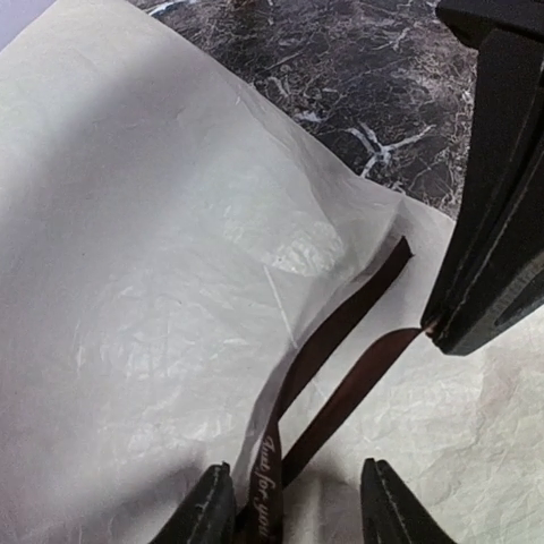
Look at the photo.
Robot, is the brown ribbon seen at (262,516) under 30 millimetres from your finger tips? Format: JSON

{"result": true}

Find the gripper displacement, left-right and up-down in the camera view, that aligns it with the paper seen at (149,235). (Unit: mm) No need to be exact. Format: JSON Count right and up as positive.

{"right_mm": -49, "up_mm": 49}

Along the direction of approach, how far does the paper seen at (149,235) lie ahead of the tips? (Unit: mm) No need to be exact. Format: JSON

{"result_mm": 54}

